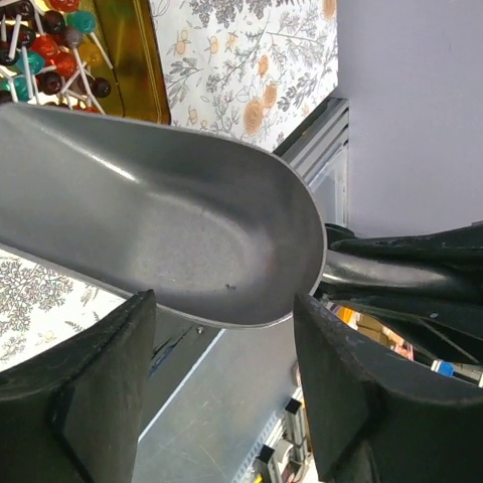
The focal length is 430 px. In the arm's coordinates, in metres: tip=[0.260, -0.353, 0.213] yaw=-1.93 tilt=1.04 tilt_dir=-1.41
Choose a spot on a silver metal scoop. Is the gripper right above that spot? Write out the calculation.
Silver metal scoop: pixel (144, 205)
Spot straight below the gripper: (120, 262)
Error right in the picture ≈ 0.022 m
Error up in the picture ≈ 0.017 m
Picture right, in the arm's axes = (cos(yaw), sin(yaw)) = (cos(-1.93), sin(-1.93)) = (-0.352, -0.936)
Picture up, in the arm's axes = (-sin(yaw), cos(yaw)) = (0.936, -0.352)
Move = error right × picture right + error up × picture up = 0.022 × (-0.352, -0.936) + 0.017 × (0.936, -0.352) = (0.008, -0.027) m
Target = tip + move = (0.260, -0.353) + (0.008, -0.027) = (0.268, -0.380) m
Distance to move = √(0.008² + (-0.027)²) = 0.028 m
Lined up (within 0.02 m)? 0.028 ≥ 0.02, so no
